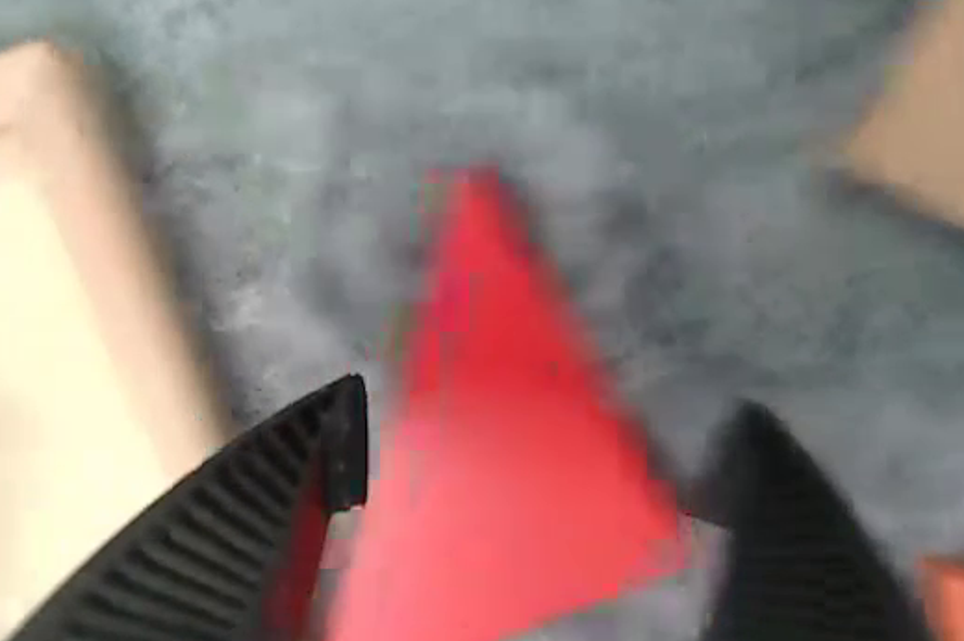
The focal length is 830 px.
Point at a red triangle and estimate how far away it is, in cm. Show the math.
Pixel: (514, 512)
Endpoints: (386, 434), (677, 516)
Span in pixels = √((677 − 386)² + (516 − 434)²) = 302 px
True span ≈ 4.6 cm
Depth = focal length × true span / span in pixels = 830 × 4.6 / 302 = 12.6 cm
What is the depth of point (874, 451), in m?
0.13
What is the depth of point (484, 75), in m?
0.12
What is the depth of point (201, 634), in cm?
7.9
